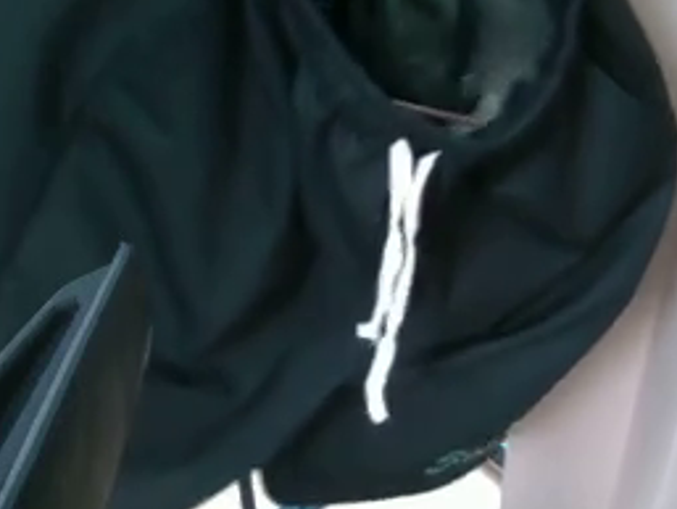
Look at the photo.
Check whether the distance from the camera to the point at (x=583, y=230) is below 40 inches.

Yes

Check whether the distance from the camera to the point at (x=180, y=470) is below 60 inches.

Yes

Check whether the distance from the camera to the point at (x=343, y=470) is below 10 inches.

No

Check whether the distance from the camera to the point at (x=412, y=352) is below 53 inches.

Yes

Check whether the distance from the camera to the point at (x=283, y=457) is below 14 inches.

No

